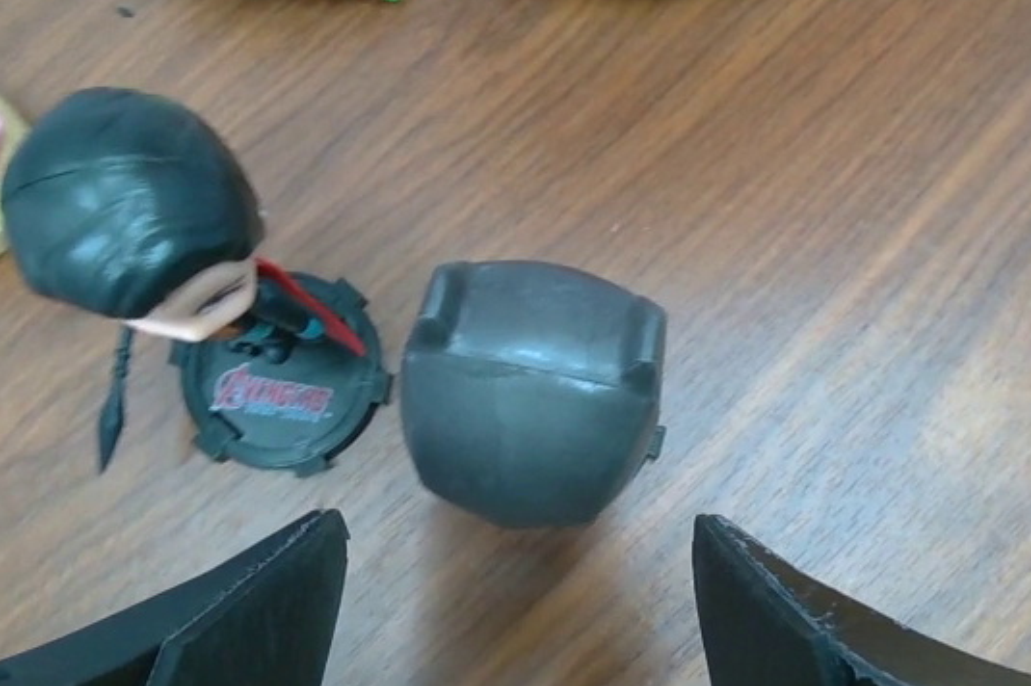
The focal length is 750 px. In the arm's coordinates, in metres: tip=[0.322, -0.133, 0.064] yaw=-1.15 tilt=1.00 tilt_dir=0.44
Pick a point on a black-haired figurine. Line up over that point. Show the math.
Black-haired figurine: at (133, 220)
Going straight down, the gripper lands at: (518, 533)
Error right in the picture ≈ -0.058 m
Error up in the picture ≈ 0.048 m
Picture right, in the arm's axes = (cos(yaw), sin(yaw)) = (cos(-1.15), sin(-1.15)) = (0.408, -0.913)
Picture up, in the arm's axes = (-sin(yaw), cos(yaw)) = (0.913, 0.408)
Move = error right * picture right + error up * picture up = -0.058 * (0.408, -0.913) + 0.048 * (0.913, 0.408) = (0.020, 0.073) m
Goal = tip + move = (0.322, -0.133) + (0.020, 0.073) = (0.342, -0.060) m
Length of the move = sqrt(0.020^2 + 0.073^2) = 0.076 m
Lined up already (within 0.02 m)? 0.076 >= 0.02, so no
